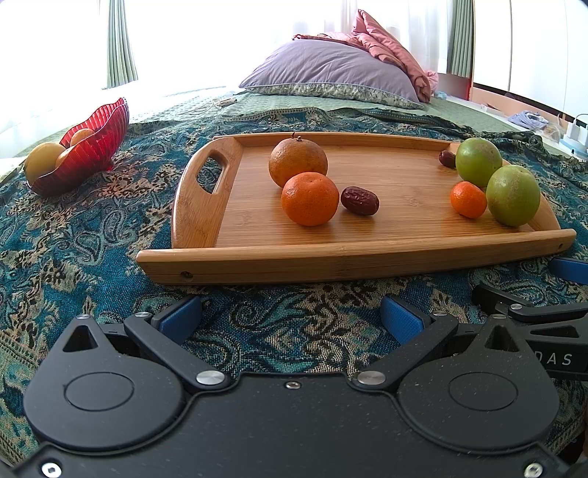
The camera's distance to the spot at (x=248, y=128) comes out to 0.47 m.
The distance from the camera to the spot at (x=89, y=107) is 1.15 m.
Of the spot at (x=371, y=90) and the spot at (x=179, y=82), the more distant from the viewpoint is the spot at (x=179, y=82).
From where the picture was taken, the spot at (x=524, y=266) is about 0.16 m away.
